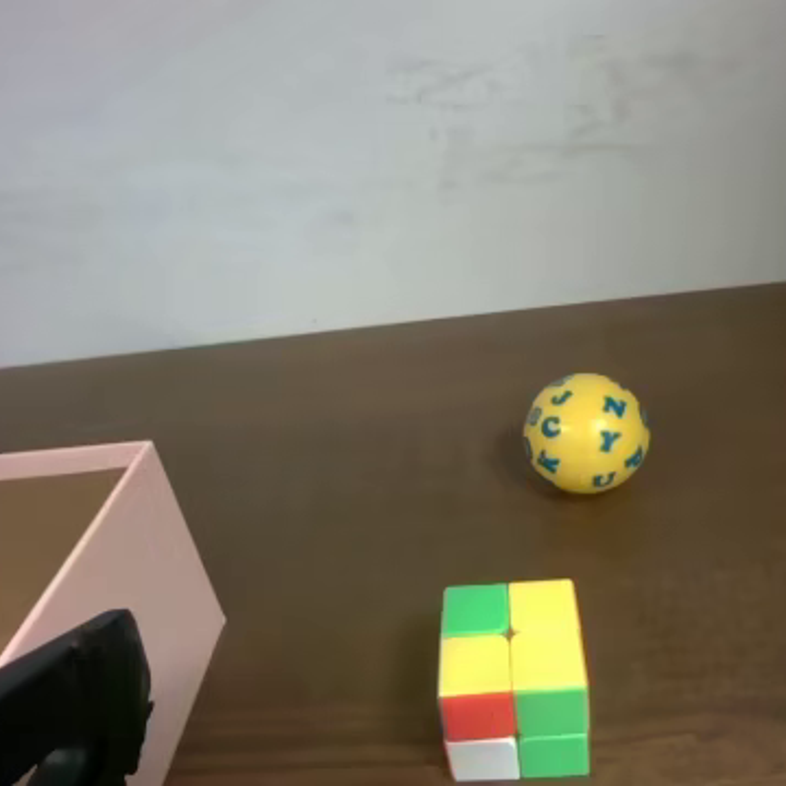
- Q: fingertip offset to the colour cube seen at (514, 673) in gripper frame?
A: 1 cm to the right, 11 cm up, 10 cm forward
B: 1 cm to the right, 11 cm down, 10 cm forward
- B
